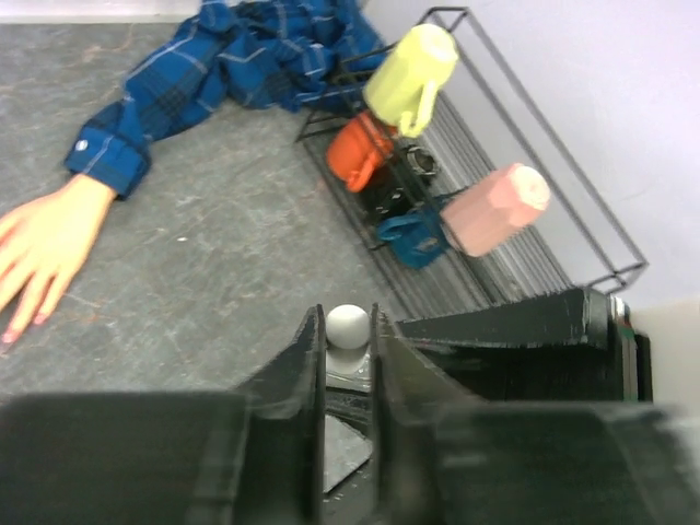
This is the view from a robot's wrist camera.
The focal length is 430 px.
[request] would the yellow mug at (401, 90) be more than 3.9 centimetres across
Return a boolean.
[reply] true
